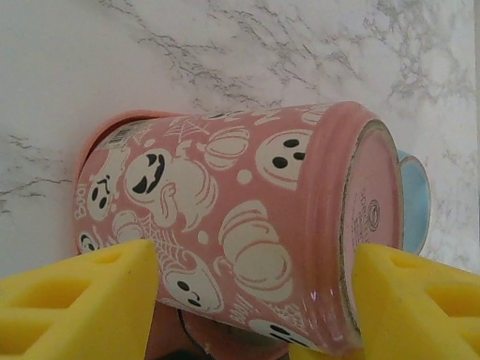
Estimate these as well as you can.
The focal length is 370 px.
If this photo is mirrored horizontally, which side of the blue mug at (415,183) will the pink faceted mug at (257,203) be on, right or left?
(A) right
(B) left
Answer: A
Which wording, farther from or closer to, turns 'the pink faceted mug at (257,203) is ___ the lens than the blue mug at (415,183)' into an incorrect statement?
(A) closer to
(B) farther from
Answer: B
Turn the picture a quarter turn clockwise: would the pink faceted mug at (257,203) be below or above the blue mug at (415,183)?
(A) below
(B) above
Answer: B
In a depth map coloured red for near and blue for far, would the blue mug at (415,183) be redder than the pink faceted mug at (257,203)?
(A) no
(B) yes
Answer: A
